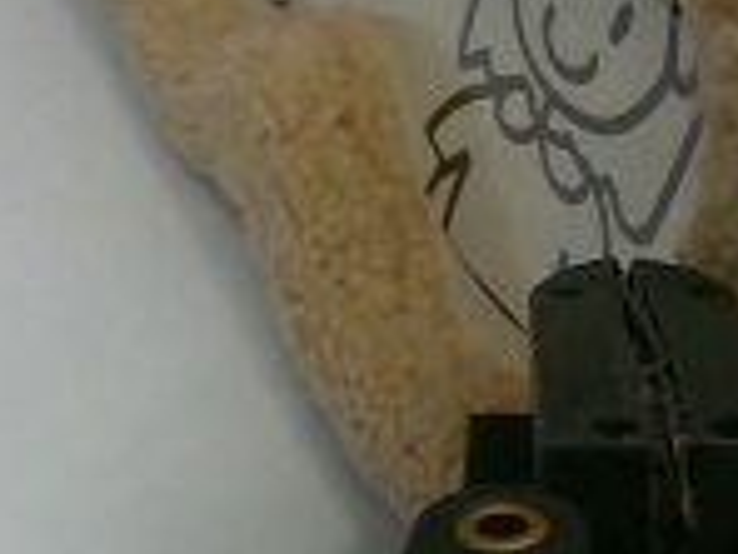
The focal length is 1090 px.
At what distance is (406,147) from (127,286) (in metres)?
0.056

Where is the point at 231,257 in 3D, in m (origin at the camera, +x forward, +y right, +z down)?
(0.205, -0.024, -0.003)

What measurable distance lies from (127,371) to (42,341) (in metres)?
0.016

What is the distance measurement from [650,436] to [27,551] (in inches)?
4.57

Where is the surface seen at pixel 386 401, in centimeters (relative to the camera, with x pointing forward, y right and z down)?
(16.8, 0.3, 1.9)

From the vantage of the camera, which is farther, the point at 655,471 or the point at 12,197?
the point at 12,197

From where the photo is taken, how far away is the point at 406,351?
0.562 feet

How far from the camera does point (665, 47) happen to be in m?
0.130

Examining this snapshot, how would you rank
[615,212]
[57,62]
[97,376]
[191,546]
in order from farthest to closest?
[57,62] → [97,376] → [191,546] → [615,212]

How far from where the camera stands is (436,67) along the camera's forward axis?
0.590ft

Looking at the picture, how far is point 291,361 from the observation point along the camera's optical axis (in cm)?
18.7

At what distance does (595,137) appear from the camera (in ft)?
0.487

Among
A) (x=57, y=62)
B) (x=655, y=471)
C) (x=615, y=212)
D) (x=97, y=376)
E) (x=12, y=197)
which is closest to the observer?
(x=655, y=471)

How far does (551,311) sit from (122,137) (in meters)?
0.142

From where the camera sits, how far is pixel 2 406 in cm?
18.5

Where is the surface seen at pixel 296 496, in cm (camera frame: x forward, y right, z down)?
(17.2, -1.1, 3.5)

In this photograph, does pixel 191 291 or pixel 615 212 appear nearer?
pixel 615 212

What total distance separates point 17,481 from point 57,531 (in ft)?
0.038

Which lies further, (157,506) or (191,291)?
(191,291)

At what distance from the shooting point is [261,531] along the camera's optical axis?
0.553 feet

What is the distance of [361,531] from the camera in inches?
6.61

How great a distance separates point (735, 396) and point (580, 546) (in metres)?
0.021

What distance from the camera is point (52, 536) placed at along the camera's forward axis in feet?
0.555
